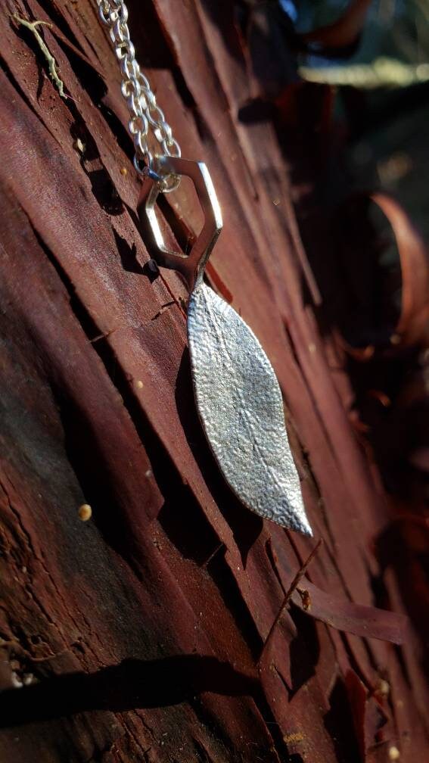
- please estimate depth for the hexagon charm near <207, 207>
A: 384 millimetres B: 102 millimetres C: 198 millimetres D: 745 millimetres
- B
- please estimate depth for the pendant near <230, 370>
A: 58 millimetres B: 104 millimetres C: 32 millimetres D: 185 millimetres
- B
- please estimate depth for the small twig near <288, 596>
A: 74 millimetres B: 106 millimetres
- B
- please estimate depth for the spot at pixel <264, 492>
A: 953 millimetres B: 215 millimetres C: 102 millimetres D: 453 millimetres
- C
- please estimate depth for the spot at pixel <81, 303>
A: 97 millimetres B: 189 millimetres
- A
